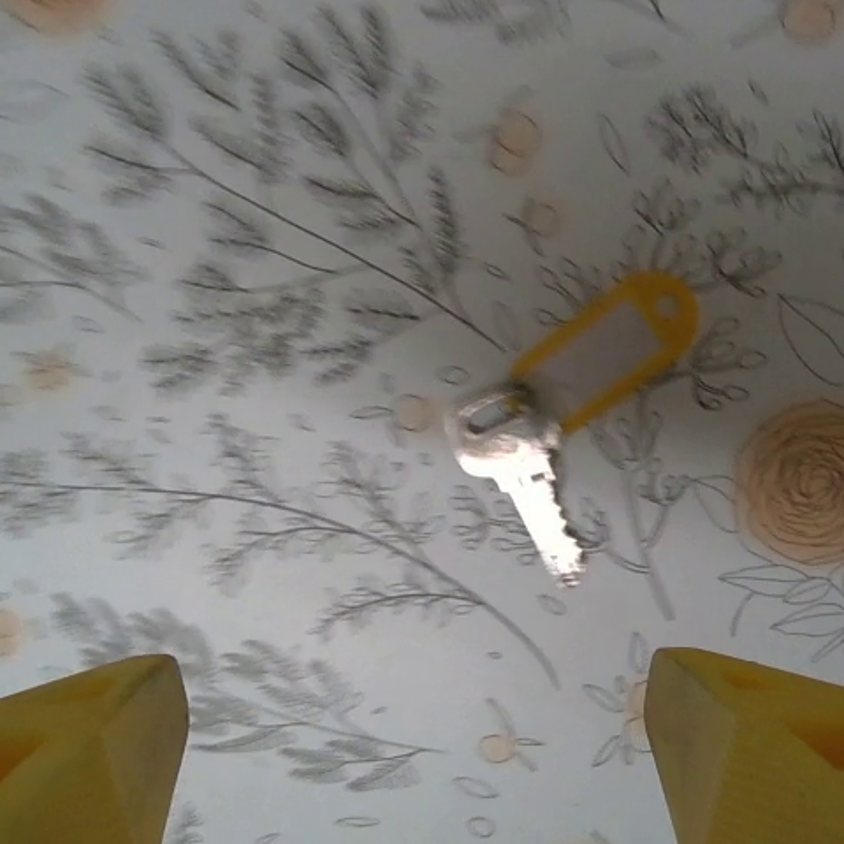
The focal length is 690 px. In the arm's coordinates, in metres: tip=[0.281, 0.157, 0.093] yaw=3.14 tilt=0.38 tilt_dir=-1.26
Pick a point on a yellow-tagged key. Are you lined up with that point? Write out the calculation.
Yellow-tagged key: pixel (530, 470)
Spot straight below the gripper: (450, 539)
Error right in the image ≈ 0.020 m
Error up in the image ≈ 0.017 m
Image right, in the arm's axes = (cos(yaw), sin(yaw)) = (cos(3.14), sin(3.14)) = (-1.000, 0.002)
Image up, in the arm's axes = (-sin(yaw), cos(yaw)) = (-0.002, -1.000)
Move = error right * image right + error up * image up = 0.020 * (-1.000, 0.002) + 0.017 * (-0.002, -1.000) = (-0.020, -0.017) m
Target = tip + move = (0.281, 0.157) + (-0.020, -0.017) = (0.261, 0.140) m
Distance to move = sqrt((-0.020)^2 + (-0.017)^2) = 0.026 m
Lined up (within 0.02 m)? 0.026 >= 0.02, so no
